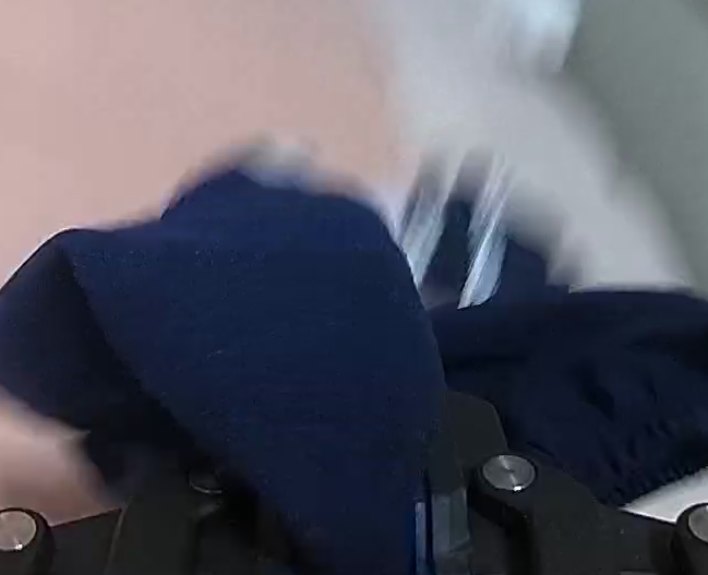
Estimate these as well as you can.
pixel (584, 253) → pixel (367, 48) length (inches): 15.9
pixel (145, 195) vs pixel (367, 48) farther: pixel (367, 48)
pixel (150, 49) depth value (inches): 23.6
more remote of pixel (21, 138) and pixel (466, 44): pixel (466, 44)
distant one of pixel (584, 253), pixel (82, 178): pixel (584, 253)
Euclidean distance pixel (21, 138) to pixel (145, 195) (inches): 4.4
